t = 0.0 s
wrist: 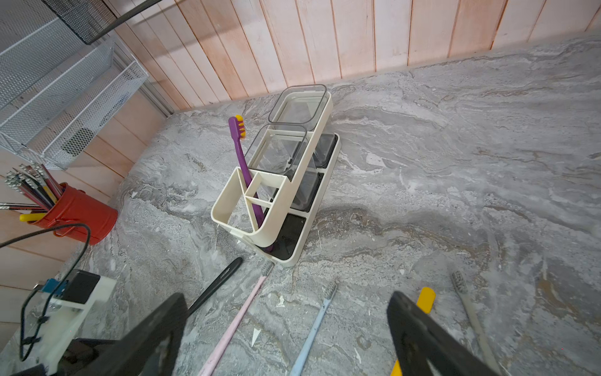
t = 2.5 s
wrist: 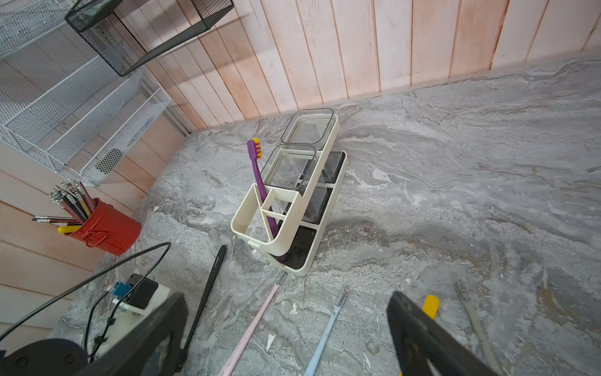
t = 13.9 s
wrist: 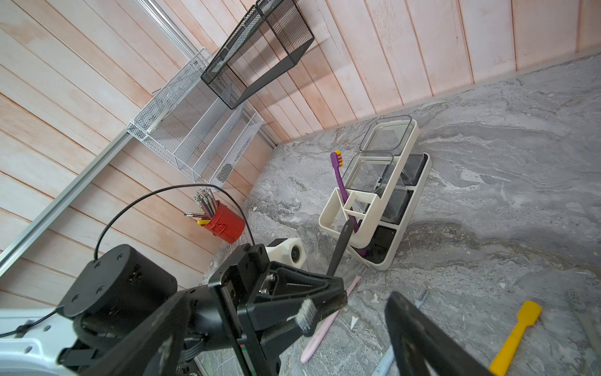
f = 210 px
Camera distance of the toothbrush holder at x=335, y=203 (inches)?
about 14.7 in

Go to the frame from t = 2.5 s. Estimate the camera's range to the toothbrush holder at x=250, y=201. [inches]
about 12.1 in

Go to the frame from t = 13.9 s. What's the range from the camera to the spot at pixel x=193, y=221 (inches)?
about 30.6 in

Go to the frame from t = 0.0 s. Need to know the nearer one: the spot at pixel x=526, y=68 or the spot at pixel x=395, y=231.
the spot at pixel x=395, y=231

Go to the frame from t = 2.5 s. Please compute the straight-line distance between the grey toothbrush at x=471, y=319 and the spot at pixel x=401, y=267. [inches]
about 3.1 in

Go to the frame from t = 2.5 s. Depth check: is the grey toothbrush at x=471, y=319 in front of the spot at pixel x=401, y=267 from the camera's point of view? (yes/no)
yes

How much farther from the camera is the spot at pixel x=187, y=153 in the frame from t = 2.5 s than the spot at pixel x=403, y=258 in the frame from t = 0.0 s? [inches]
19.0 in

